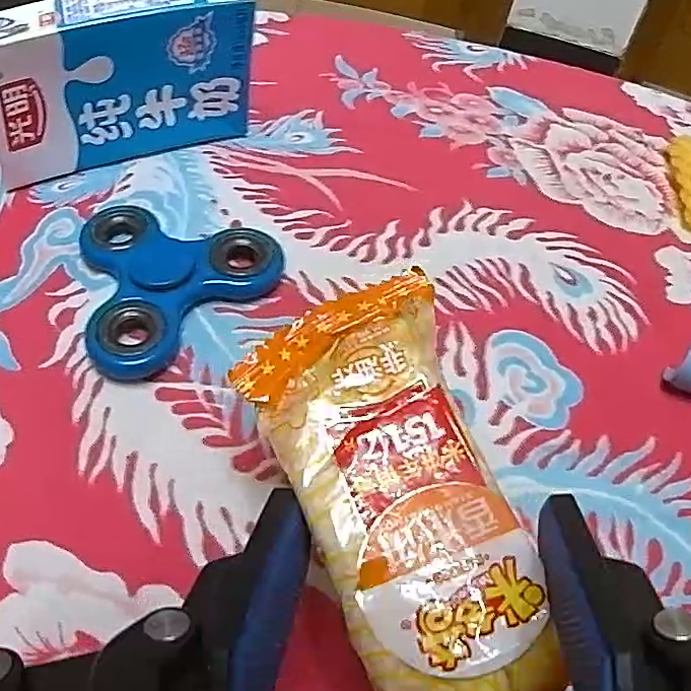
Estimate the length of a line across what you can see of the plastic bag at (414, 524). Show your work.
True size ≈ 3.6 cm
Edge pixels: (322, 560), (499, 493)
Apparent size = √((499 - 322)² + (560 - 493)²) = 189 px
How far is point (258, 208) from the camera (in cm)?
22.2
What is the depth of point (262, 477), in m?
0.16
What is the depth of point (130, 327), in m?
0.17
